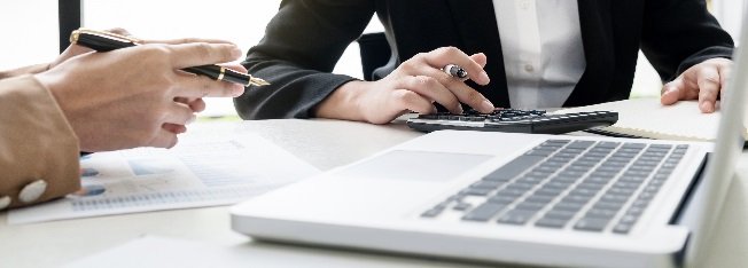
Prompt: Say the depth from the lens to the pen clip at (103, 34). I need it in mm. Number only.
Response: 910

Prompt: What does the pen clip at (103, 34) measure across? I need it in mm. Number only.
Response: 4

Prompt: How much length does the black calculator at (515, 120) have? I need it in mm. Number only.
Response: 185

